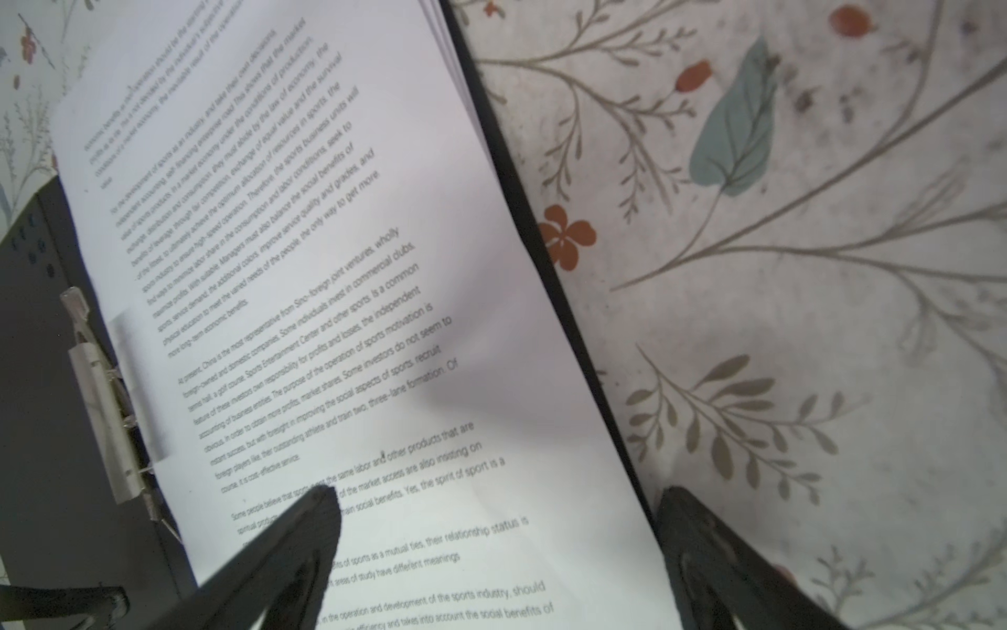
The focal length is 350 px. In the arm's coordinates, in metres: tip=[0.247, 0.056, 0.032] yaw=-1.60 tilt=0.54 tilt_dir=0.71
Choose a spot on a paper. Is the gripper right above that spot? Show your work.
Paper: pixel (337, 333)
Spot straight below the gripper: (519, 472)
Error right in the image ≈ -0.070 m
Error up in the image ≈ 0.038 m
Image right, in the arm's axes = (cos(yaw), sin(yaw)) = (cos(-1.60), sin(-1.60)) = (-0.029, -1.000)
Image up, in the arm's axes = (-sin(yaw), cos(yaw)) = (1.000, -0.029)
Move = error right · image right + error up · image up = -0.070 · (-0.029, -1.000) + 0.038 · (1.000, -0.029) = (0.040, 0.069) m
Goal = tip + move = (0.247, 0.056) + (0.040, 0.069) = (0.287, 0.125) m
Distance to move = √(0.040² + 0.069²) = 0.080 m
Lined up (within 0.02 m)? 0.080 ≥ 0.02, so no
